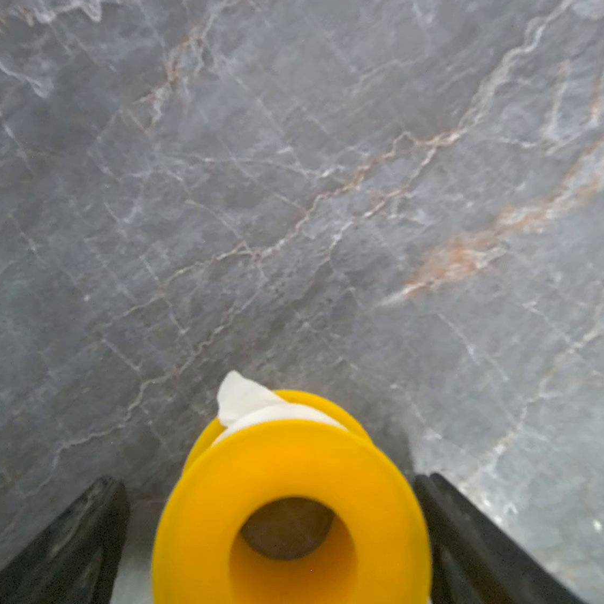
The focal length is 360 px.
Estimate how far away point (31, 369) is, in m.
0.099
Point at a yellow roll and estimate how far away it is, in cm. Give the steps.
Position in the image: (290, 458)
Edge pixels: (170, 497), (414, 497)
Span in the image = 414 - 170 = 244 px
Real span: about 5.1 cm
Depth = focal length * real span / span in the image = 360 * 5.1 / 244 = 7.5 cm
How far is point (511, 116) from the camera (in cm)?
10.4
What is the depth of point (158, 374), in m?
0.099
